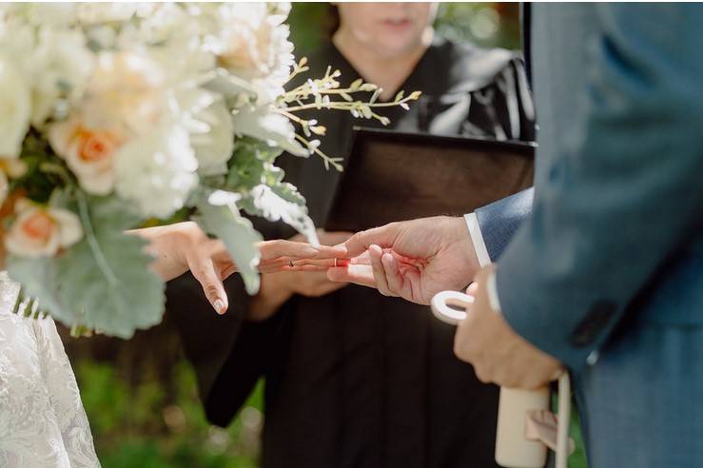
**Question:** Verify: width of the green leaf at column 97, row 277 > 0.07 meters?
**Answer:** Yes.

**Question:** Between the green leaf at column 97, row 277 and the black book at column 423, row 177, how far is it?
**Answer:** 0.67 meters.

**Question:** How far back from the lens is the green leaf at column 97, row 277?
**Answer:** 1.11 meters.

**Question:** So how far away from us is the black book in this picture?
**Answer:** 1.72 meters.

